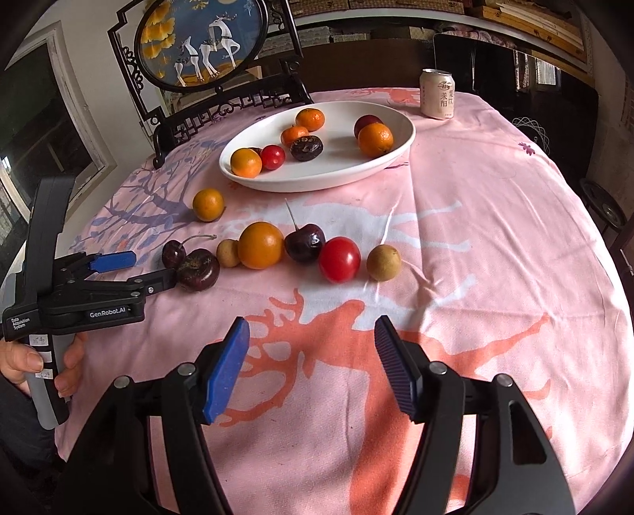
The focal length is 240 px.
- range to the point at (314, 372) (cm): 13
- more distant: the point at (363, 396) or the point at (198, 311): point at (198, 311)
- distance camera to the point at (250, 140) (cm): 34
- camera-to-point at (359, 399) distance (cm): 12
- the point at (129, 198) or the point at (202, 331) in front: point at (202, 331)
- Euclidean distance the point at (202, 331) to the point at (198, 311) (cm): 2
